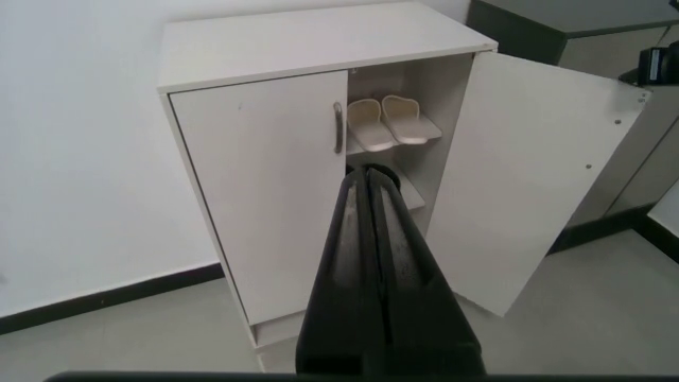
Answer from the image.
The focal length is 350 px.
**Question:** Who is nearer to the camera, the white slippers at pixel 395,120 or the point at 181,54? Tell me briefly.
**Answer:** The point at 181,54 is closer.

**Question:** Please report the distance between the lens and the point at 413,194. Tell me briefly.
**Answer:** Estimated at 38.0 inches.

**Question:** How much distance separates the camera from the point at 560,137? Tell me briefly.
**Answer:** Maybe 25.8 inches.

